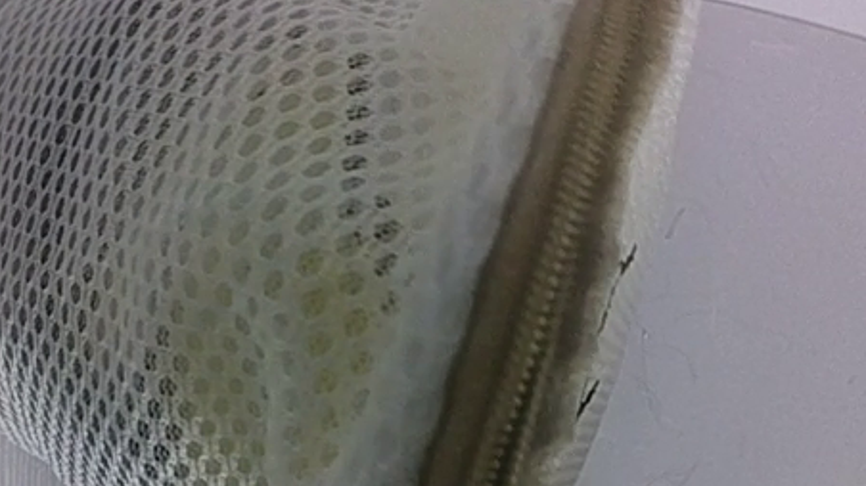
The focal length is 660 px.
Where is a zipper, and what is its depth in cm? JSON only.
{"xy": [508, 414], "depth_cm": 7.0}
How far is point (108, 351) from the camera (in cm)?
10.4
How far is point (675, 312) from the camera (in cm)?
73.8
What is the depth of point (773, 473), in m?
0.687
